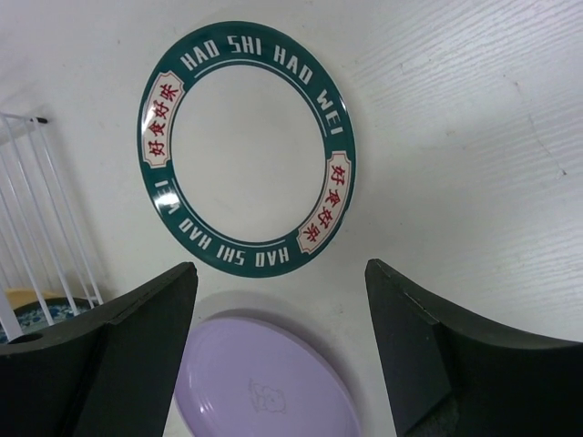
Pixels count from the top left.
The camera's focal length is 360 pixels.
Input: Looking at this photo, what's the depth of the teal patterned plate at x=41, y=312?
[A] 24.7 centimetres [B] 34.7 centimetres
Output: B
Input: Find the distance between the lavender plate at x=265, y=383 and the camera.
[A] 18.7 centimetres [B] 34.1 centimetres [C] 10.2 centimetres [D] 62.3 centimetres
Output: B
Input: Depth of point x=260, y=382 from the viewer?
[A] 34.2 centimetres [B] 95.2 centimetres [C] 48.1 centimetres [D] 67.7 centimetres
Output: A
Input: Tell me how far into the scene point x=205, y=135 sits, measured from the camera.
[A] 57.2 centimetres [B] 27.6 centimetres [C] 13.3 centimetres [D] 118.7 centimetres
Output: B
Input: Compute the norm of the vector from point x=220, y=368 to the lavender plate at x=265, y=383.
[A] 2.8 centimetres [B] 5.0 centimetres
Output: B
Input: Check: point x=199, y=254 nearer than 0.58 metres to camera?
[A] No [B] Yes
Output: B
